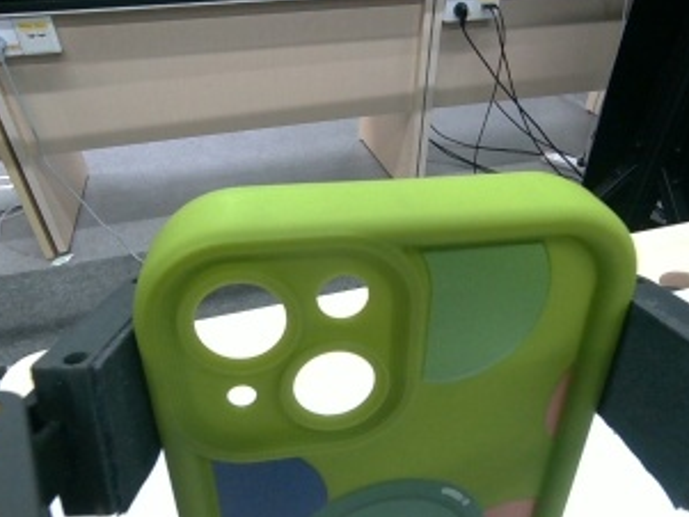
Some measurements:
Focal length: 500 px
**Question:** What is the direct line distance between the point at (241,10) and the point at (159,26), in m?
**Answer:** 0.22

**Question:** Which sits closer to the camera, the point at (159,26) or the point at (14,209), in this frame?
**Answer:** point at (159,26)

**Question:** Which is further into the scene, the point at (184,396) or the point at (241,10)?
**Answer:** point at (241,10)

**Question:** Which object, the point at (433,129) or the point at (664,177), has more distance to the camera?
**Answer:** point at (433,129)

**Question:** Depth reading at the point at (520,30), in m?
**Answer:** 1.52

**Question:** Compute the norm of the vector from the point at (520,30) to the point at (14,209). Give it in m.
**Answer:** 1.81

